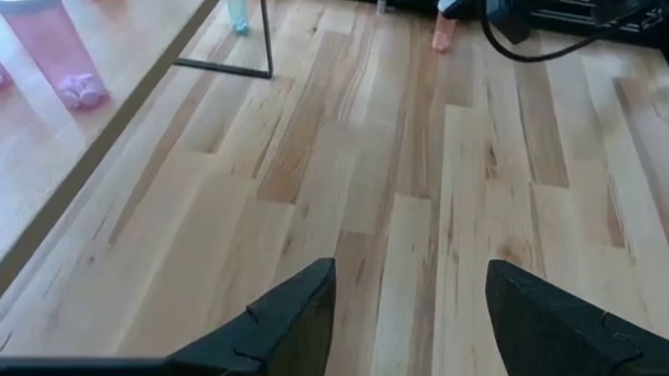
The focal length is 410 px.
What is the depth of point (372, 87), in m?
0.487
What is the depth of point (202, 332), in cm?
30.4
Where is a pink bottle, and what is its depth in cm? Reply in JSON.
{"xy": [38, 31], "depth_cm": 18.8}
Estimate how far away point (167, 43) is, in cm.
26.2
